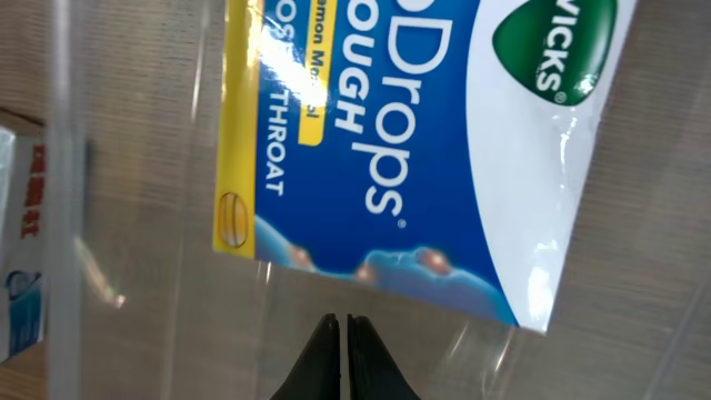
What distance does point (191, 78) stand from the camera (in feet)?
0.52

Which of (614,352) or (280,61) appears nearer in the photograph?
(280,61)

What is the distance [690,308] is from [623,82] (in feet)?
0.31

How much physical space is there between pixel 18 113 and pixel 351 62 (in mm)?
196

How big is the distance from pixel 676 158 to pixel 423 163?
125 mm

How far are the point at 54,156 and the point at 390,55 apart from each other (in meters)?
0.17

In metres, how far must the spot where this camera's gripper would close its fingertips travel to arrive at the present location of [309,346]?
0.02

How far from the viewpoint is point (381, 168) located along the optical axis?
7.3cm

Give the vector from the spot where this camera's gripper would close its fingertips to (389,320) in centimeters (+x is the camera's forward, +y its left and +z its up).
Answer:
(7.0, -1.7, -2.1)

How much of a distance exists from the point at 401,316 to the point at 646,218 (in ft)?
0.35

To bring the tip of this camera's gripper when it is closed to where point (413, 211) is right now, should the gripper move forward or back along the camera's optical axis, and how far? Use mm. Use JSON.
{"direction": "back", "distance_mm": 22}

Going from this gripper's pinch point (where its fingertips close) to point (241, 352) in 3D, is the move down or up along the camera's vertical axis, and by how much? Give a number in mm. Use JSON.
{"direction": "down", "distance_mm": 43}

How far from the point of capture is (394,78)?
0.228 feet

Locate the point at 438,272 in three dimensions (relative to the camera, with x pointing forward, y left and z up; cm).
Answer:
(7.4, -1.8, -1.5)

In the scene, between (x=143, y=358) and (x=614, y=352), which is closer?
(x=614, y=352)

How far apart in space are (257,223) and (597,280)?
141 mm

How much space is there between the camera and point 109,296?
0.19 m

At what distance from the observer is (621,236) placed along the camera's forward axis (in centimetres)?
14.2

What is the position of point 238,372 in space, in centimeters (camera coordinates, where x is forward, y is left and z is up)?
(18.4, 5.9, -9.0)

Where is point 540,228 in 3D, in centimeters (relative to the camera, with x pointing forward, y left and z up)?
(6.9, -3.6, -0.6)

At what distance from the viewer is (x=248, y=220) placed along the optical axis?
85 mm

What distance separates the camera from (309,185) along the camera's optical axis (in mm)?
79

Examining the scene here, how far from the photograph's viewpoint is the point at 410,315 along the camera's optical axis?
16.3 centimetres

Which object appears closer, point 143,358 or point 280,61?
point 280,61

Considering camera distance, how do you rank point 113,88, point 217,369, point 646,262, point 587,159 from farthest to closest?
point 217,369 → point 113,88 → point 646,262 → point 587,159

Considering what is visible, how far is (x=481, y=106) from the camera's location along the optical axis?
0.219 feet

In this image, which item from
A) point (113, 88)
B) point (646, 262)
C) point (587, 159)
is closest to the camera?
point (587, 159)
